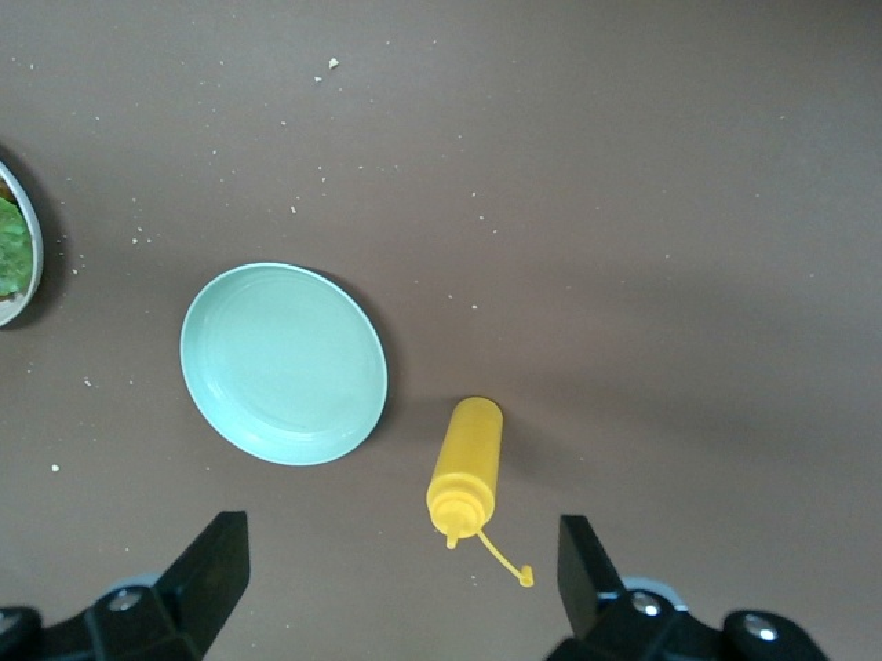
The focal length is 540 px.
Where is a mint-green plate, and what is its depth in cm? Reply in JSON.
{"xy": [283, 364], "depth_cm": 50.6}
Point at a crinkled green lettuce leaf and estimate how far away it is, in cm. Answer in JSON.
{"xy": [17, 255], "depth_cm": 49.2}
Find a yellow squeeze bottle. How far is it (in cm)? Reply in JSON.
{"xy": [460, 496], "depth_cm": 34.8}
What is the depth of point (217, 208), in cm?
47.0
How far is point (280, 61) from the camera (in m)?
0.422
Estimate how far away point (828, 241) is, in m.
0.401
